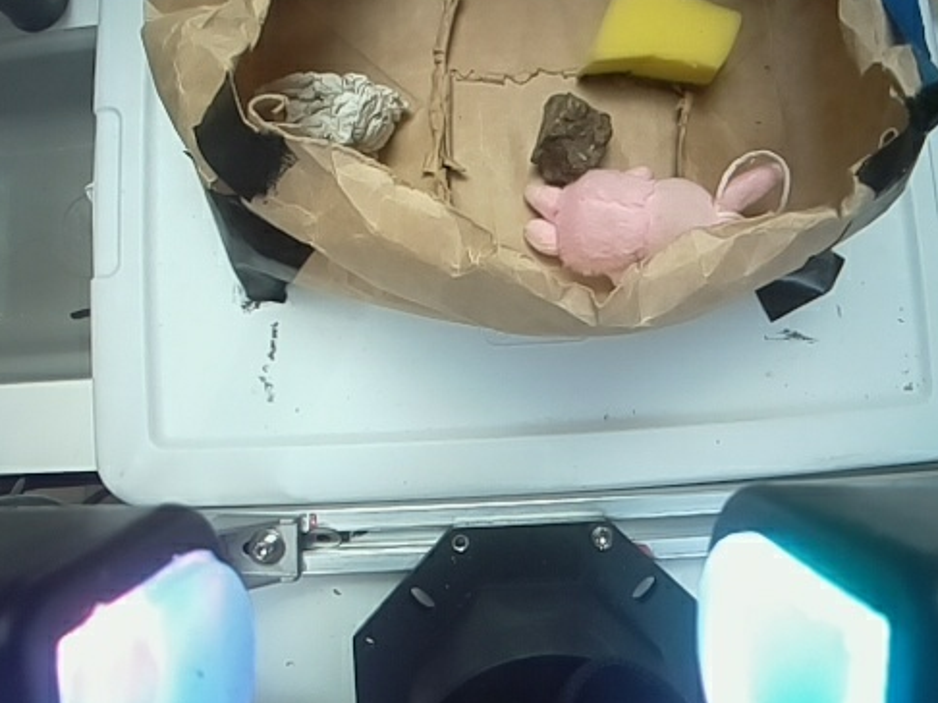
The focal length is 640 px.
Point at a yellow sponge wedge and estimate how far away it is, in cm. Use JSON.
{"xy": [662, 31], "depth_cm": 25.8}
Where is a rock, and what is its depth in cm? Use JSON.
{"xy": [578, 132], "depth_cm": 26.2}
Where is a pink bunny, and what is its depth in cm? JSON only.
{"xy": [610, 219], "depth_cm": 25.0}
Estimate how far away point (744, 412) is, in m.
0.279
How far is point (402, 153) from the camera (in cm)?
28.7
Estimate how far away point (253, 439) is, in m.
0.285
